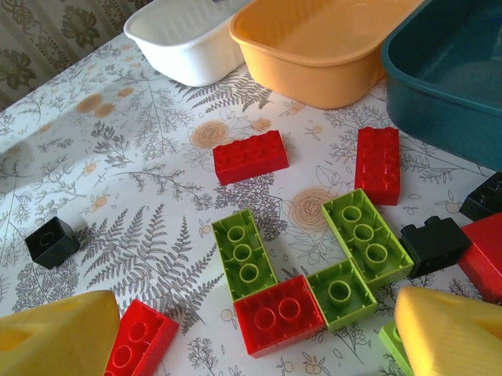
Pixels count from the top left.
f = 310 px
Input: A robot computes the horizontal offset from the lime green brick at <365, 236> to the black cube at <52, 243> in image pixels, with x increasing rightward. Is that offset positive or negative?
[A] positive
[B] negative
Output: B
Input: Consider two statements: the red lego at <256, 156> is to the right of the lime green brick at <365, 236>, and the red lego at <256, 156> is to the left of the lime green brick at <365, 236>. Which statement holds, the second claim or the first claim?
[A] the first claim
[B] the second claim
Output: B
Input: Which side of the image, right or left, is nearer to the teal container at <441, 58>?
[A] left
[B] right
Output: B
